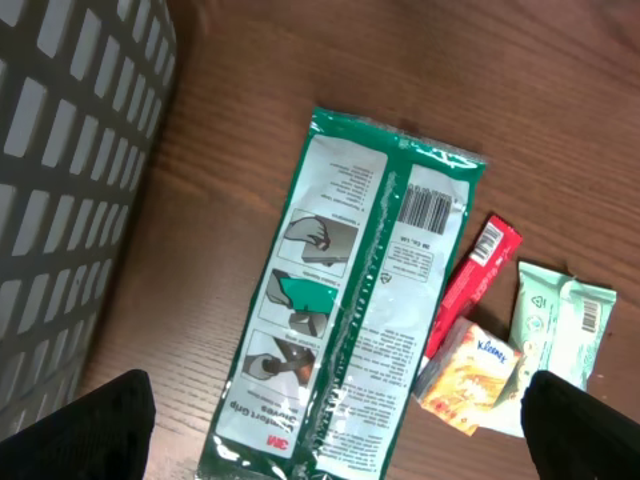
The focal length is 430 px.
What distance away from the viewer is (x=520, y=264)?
0.342 m

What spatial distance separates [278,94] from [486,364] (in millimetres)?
258

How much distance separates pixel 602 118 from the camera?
1.156 feet

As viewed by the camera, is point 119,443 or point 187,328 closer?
point 119,443

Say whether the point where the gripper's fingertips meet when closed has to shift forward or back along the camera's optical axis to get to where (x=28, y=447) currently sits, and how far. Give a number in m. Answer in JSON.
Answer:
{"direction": "back", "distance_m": 0.032}

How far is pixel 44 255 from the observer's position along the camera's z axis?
0.188 meters

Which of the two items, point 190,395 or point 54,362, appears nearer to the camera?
point 54,362

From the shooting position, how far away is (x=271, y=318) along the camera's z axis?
322mm

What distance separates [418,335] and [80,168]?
0.797 ft

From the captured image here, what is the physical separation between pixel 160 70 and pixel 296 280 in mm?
166

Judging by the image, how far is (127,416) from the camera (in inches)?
3.42

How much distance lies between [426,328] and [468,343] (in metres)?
0.032

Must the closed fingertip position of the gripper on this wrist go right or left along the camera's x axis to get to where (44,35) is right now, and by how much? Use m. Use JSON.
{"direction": "left", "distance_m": 0.093}

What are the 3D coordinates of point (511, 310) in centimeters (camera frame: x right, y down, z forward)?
(15.6, 5.7, 34.7)

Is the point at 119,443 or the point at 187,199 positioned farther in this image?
the point at 187,199

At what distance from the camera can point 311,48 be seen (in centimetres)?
34.2

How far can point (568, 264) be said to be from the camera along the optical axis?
350 millimetres

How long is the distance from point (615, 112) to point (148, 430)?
0.413m

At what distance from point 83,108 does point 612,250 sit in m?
0.388

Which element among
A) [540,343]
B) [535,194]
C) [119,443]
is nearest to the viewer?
[119,443]

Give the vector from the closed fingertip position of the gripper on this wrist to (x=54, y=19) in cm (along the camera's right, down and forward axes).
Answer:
(-9.2, -10.8, 5.2)

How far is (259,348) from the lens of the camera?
1.057 ft

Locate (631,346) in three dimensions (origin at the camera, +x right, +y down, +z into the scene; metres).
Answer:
(0.263, 0.089, 0.352)

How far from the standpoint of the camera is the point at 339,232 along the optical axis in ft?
1.060

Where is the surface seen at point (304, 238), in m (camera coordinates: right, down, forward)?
(-0.011, -0.002, 0.323)

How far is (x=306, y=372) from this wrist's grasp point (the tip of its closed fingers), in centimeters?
23.4

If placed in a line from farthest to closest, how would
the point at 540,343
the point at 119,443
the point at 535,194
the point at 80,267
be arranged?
1. the point at 535,194
2. the point at 540,343
3. the point at 80,267
4. the point at 119,443
